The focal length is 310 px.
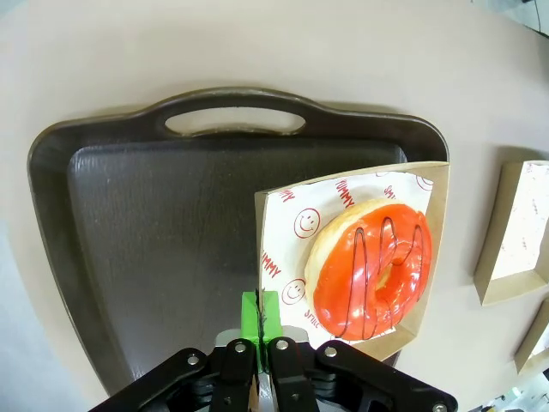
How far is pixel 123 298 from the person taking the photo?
0.755ft

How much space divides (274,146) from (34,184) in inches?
6.59

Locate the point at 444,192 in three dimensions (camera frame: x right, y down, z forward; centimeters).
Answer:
(10.4, -1.1, 17.0)

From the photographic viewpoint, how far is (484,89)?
20.2cm

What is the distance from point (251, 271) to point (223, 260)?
0.92 inches

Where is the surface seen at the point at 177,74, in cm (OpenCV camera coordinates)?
(-6.1, -8.6, 17.9)

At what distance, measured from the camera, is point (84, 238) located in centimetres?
20.8

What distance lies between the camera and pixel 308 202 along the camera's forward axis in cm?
14.7

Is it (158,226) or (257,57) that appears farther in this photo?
(158,226)

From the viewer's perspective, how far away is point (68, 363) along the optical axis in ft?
0.846

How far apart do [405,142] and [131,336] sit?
0.277 metres

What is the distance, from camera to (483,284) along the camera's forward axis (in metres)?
0.248

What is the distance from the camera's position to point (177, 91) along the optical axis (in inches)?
7.20

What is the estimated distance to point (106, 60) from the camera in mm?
168

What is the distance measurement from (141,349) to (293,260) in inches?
7.64

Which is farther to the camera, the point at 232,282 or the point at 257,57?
the point at 232,282

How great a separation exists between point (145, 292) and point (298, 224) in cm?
15.2

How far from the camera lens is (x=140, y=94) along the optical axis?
180mm

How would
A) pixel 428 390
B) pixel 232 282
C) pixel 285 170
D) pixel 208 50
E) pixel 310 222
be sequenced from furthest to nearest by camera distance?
1. pixel 232 282
2. pixel 285 170
3. pixel 208 50
4. pixel 310 222
5. pixel 428 390

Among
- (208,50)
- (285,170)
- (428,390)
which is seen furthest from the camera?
(285,170)

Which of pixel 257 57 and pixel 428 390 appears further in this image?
pixel 257 57

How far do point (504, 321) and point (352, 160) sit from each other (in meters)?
0.328

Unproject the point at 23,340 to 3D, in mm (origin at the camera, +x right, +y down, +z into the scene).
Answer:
(-280, 145, 242)
